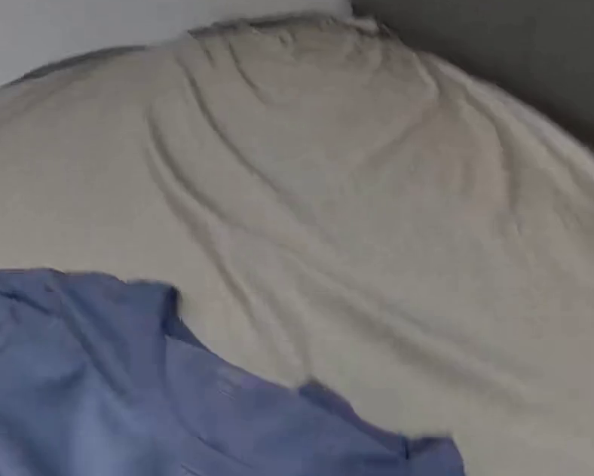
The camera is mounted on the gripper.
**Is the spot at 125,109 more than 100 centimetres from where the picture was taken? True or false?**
false

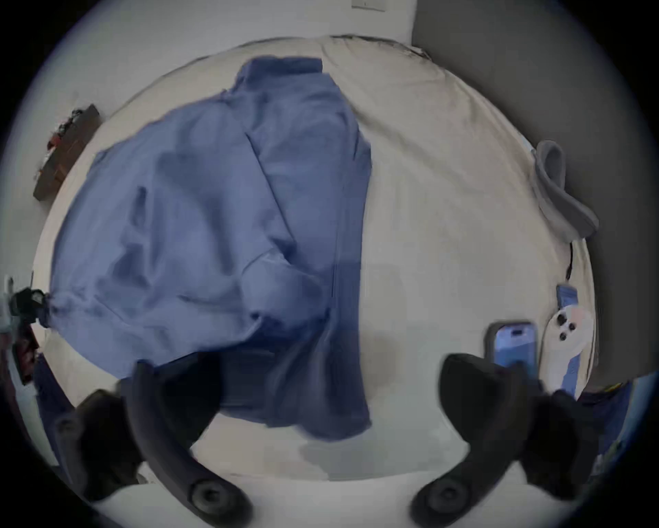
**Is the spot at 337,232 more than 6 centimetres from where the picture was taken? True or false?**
true

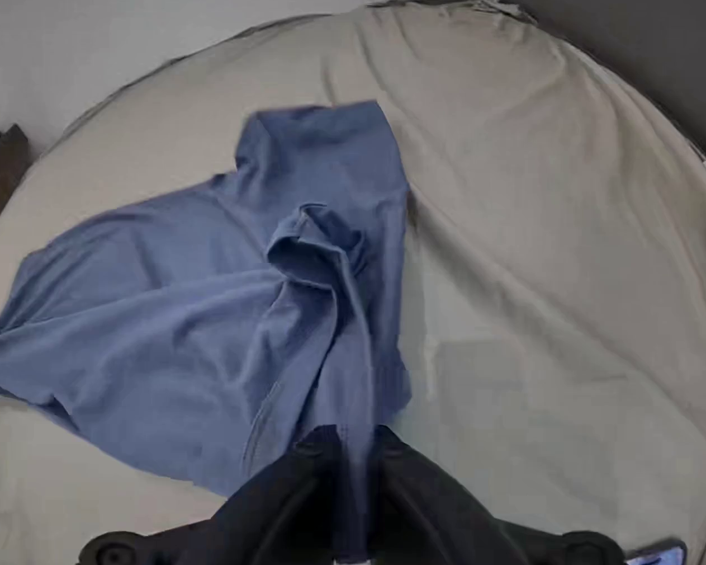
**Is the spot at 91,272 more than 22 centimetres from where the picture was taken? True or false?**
true

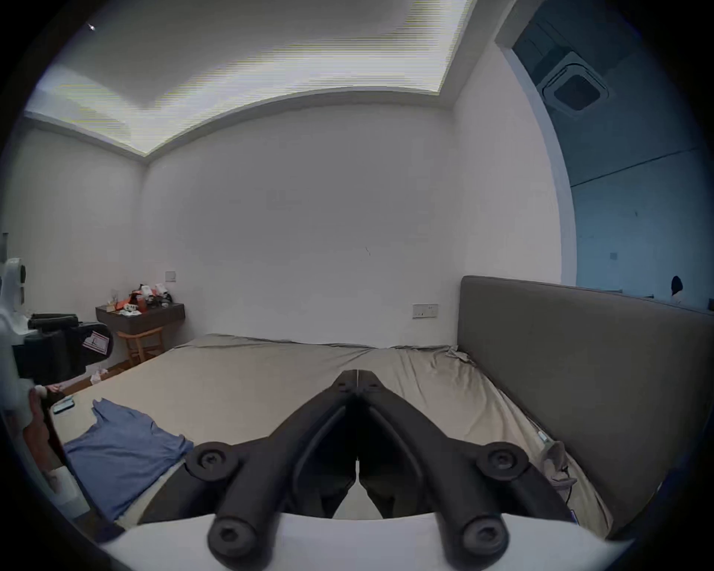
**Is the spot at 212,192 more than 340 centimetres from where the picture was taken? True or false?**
false

